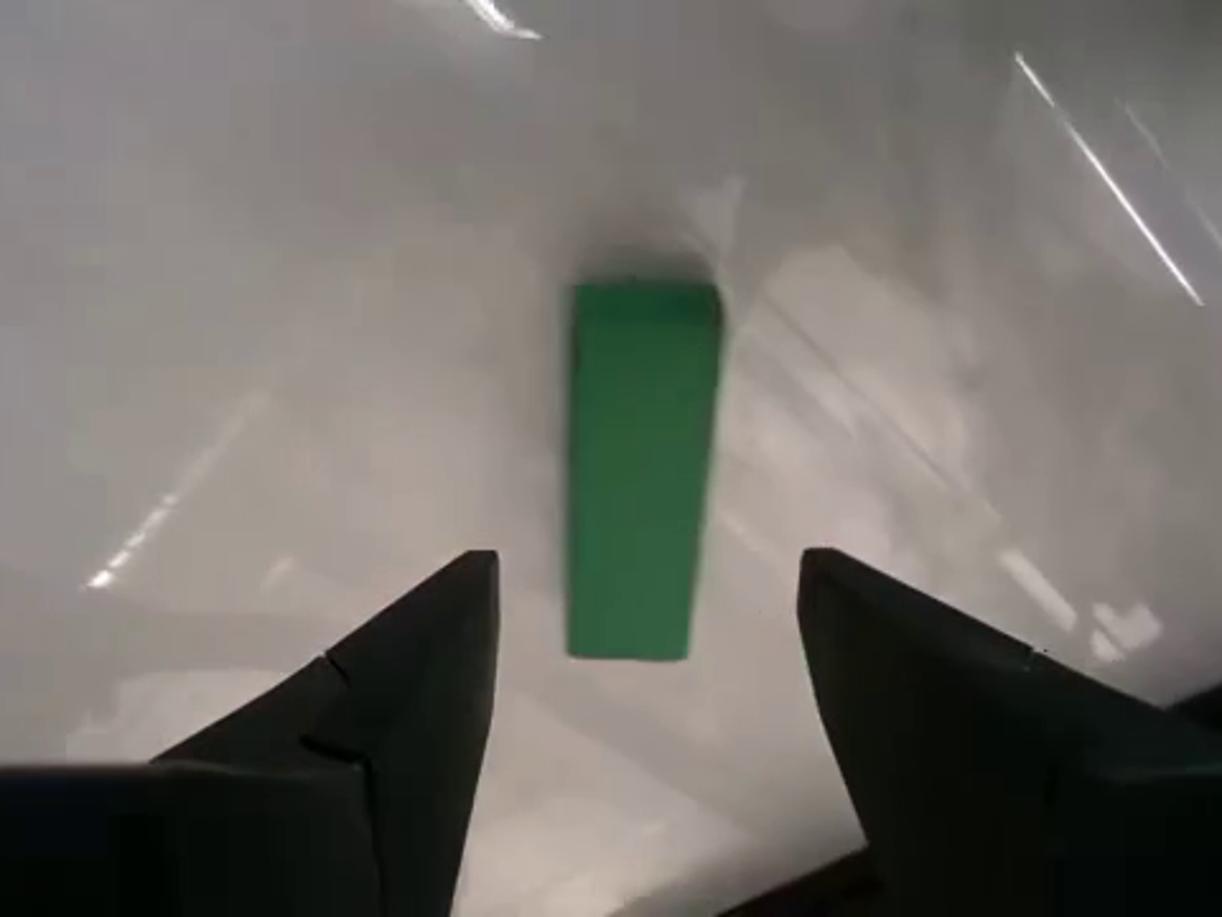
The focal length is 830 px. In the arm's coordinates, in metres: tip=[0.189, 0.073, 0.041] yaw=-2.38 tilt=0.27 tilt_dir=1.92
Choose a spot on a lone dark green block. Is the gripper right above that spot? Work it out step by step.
Lone dark green block: pixel (642, 475)
Spot straight below the gripper: (678, 434)
Offset right in the image ≈ -0.005 m
Offset up in the image ≈ -0.009 m
Image right, in the arm's axes = (cos(yaw), sin(yaw)) = (cos(-2.38), sin(-2.38)) = (-0.724, -0.690)
Image up, in the arm's axes = (-sin(yaw), cos(yaw)) = (0.690, -0.724)
Move = offset right × image right + offset up × image up = -0.005 × (-0.724, -0.690) + (-0.009) × (0.690, -0.724) = (-0.003, 0.010) m
Target = tip + move = (0.189, 0.073) + (-0.003, 0.010) = (0.186, 0.083) m
Length of the move = √((-0.003)² + 0.010²) = 0.010 m
Lined up (within 0.02 m)? 0.010 < 0.02, so yes
